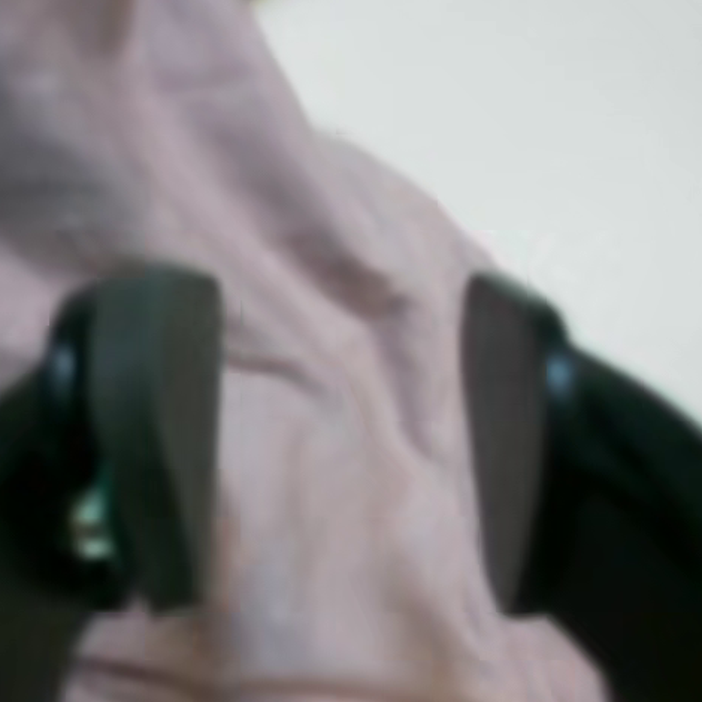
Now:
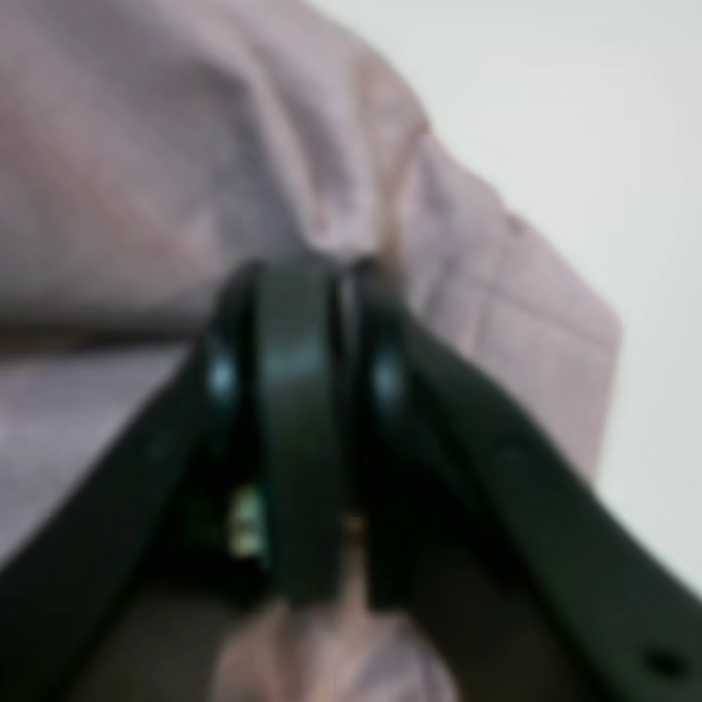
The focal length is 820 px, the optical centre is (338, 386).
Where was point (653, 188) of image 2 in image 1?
out of view
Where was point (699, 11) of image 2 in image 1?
out of view
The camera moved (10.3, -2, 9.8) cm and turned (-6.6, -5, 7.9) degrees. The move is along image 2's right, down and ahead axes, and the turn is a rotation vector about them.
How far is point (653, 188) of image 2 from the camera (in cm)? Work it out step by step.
Same point in image 1: out of view, so can't triangulate
Depth ≈ 12.9 cm
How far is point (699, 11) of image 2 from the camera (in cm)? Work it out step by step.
Same point in image 1: out of view, so can't triangulate
Depth ≈ 12.8 cm
